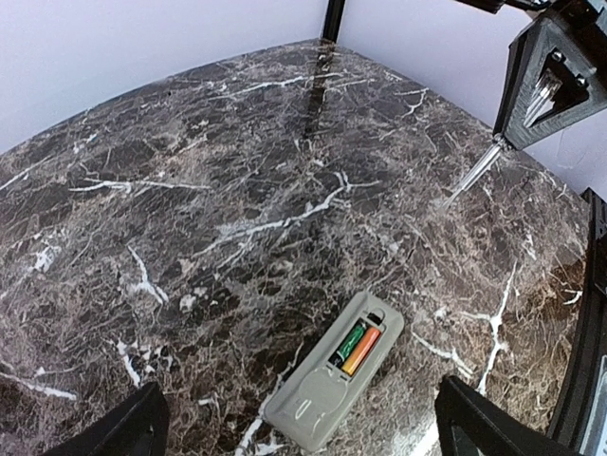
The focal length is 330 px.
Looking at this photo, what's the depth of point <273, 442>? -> 19.4 cm.
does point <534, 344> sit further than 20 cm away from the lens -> Yes.
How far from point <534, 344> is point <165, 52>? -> 68.0 cm.
